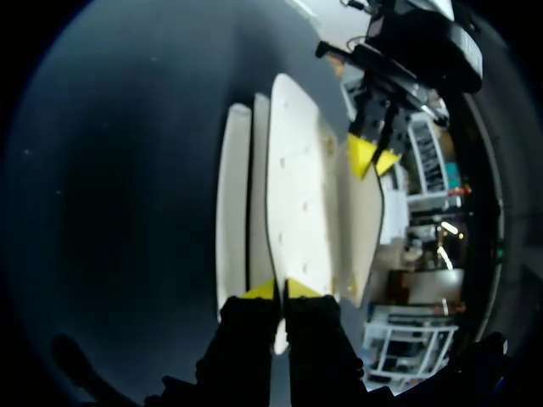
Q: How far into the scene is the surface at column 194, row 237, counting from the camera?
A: 0.119 m.
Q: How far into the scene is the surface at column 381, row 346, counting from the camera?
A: 2.315 m.
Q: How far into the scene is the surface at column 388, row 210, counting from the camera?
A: 1.395 m.
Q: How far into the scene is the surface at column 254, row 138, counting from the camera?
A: 0.156 m.
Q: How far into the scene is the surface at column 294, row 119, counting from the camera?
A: 0.133 m.
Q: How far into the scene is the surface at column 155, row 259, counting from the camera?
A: 0.095 m.
